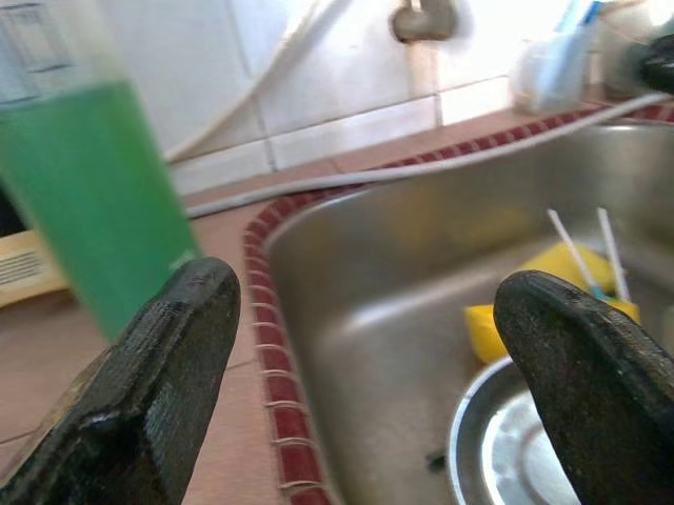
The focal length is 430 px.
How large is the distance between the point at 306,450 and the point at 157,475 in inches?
4.60

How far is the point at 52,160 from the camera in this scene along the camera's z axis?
15.3 cm

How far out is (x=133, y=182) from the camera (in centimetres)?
17.1

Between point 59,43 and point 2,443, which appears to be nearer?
point 59,43

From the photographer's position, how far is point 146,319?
71mm

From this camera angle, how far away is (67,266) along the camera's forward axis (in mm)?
178

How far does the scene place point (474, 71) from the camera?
458 mm

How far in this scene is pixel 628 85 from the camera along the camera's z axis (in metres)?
0.414

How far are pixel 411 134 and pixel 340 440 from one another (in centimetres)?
31.9

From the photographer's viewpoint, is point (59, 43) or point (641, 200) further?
point (641, 200)

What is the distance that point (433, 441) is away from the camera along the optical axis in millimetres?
331

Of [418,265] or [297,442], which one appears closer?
[297,442]

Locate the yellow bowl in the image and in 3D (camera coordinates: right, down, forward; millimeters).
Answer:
(483, 334), at (109, 65, 321)

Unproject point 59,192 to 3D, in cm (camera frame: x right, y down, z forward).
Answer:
(-10.5, -2.1, 15.8)

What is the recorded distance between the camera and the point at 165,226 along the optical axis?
18.7cm

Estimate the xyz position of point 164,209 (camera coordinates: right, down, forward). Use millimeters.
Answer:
(-77, -17, 187)

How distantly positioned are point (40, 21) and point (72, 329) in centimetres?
18.9

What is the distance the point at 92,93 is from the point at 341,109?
31.2 cm

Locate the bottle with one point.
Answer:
[94,200]
